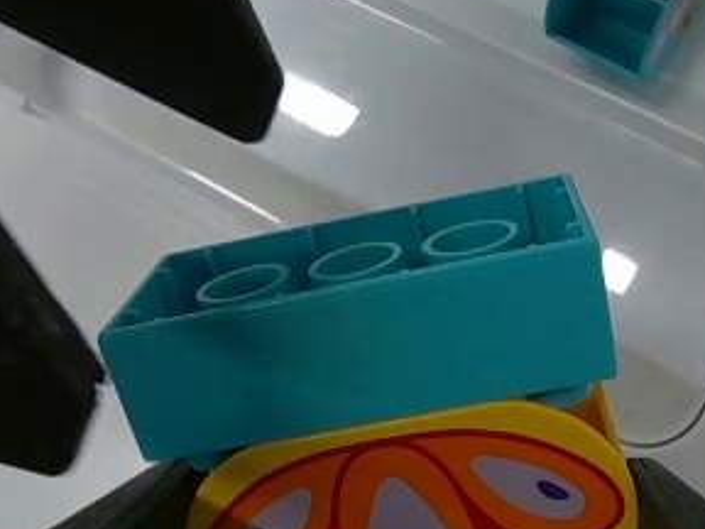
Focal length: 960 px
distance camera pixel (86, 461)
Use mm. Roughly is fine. 356
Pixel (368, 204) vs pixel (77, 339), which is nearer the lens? pixel (77, 339)
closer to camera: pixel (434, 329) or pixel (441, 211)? pixel (434, 329)
